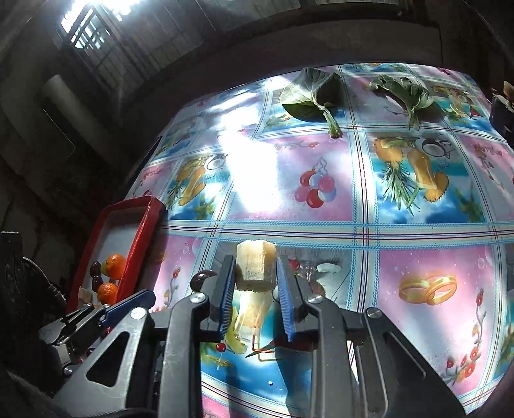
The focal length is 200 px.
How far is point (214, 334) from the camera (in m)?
0.07
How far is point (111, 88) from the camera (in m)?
1.29
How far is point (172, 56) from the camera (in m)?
1.07
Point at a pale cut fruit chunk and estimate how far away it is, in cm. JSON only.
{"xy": [256, 269], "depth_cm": 11.7}
